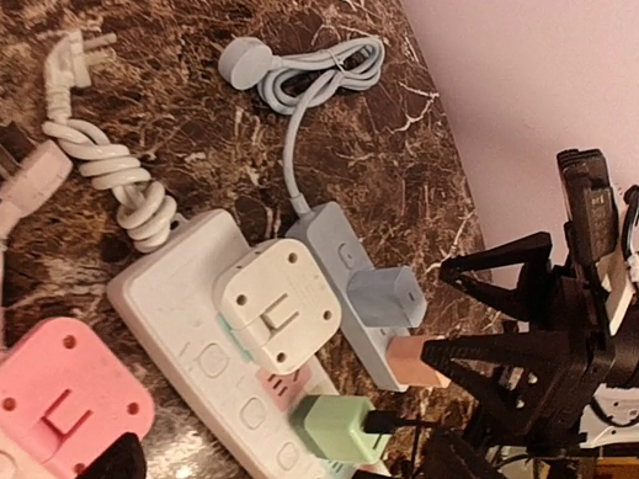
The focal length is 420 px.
Suppose a radar at the camera lens pinged once. Would the echo off the pink plug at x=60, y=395 arrive before the echo off the white adapter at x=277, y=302? yes
A list of the two items meant to run from left to right was accidentally written right to left. Which item heads that mistaken list, the white adapter or the white power strip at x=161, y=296? the white adapter
If the two objects were actually the same size, which would look smaller in the image, the white adapter or the pink plug? the white adapter
From the camera's view, to sweep the white power strip away from the gripper, do you sweep to the left? yes
To push the white adapter away from the pink plug, which side of the white adapter does my hand go on, right or left, from the camera's view? left
Between the pink plug and the image centre, which has the smaller pixel x-coordinate, the centre or the object? the object
